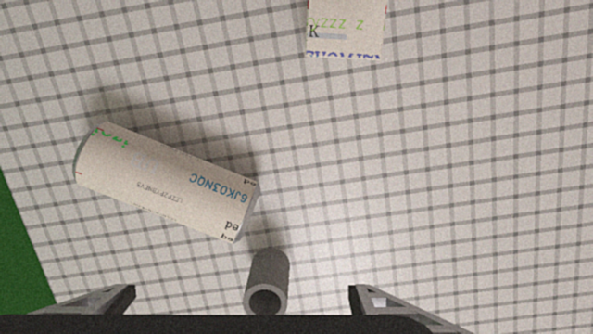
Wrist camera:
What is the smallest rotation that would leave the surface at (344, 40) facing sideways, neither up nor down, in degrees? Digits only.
90
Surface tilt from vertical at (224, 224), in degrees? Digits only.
85
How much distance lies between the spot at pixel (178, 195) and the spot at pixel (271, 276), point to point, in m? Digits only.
0.10
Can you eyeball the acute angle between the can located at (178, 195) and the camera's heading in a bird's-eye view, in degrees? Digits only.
71
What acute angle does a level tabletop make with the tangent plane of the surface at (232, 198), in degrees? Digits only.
40
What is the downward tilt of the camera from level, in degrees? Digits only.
72
